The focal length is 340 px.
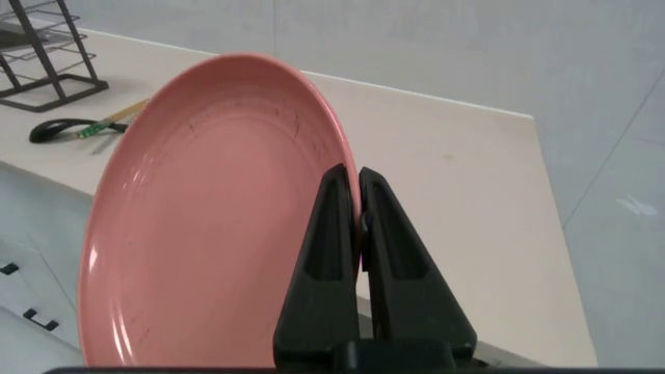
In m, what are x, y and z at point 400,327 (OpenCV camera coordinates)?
(0.014, 0.028, 0.067)

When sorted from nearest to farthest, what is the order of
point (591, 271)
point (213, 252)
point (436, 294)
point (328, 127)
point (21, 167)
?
point (436, 294), point (328, 127), point (213, 252), point (21, 167), point (591, 271)

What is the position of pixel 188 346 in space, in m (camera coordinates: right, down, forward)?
(-0.066, 0.075, 0.158)

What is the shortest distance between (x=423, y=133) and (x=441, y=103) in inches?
6.81

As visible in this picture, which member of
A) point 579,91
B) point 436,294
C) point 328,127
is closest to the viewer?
point 436,294

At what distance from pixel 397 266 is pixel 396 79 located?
76.9 centimetres

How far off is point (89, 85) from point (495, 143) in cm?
80.7

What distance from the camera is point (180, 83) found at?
0.521 ft

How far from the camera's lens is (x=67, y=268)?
63.7 centimetres

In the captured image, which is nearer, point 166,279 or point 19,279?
point 166,279

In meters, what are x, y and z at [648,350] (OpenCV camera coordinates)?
(0.865, 0.441, 0.908)

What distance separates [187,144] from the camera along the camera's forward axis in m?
0.17

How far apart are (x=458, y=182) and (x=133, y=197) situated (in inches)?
16.46

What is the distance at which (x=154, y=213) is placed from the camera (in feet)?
0.59

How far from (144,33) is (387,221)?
1.21 m

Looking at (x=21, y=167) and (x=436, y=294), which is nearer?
(x=436, y=294)

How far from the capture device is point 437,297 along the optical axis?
7.4 centimetres

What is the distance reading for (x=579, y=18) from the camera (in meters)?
0.58

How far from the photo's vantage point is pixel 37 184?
17.34 inches

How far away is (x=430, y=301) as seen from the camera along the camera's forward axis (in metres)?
0.07

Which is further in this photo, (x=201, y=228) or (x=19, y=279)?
(x=19, y=279)

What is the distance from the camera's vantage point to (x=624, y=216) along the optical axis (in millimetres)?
742

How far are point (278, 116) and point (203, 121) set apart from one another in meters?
0.05
